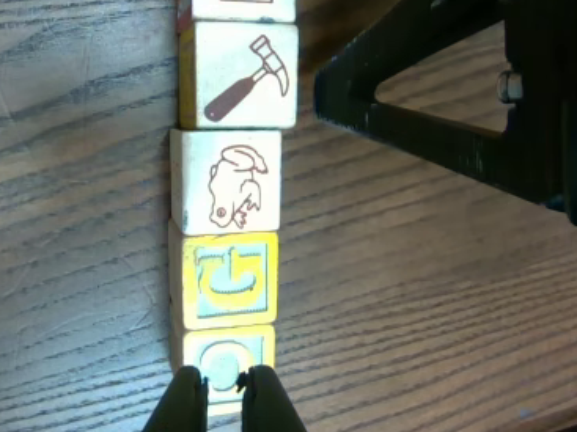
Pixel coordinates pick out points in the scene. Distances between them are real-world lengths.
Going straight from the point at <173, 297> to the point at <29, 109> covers 0.07 meters.
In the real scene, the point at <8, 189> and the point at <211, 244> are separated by 0.07 meters, point to point.
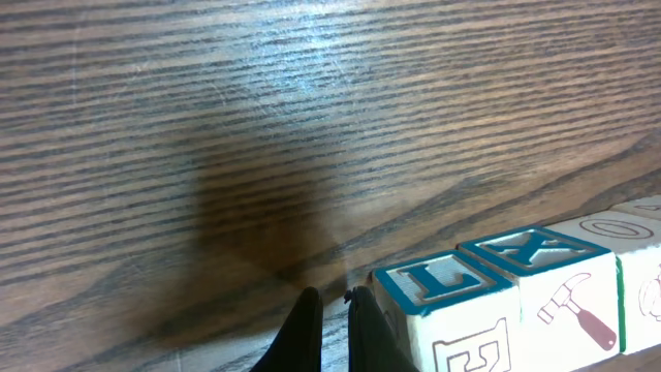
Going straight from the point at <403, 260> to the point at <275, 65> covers 0.07 meters.
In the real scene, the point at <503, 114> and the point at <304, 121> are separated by 0.06 meters, point to point.
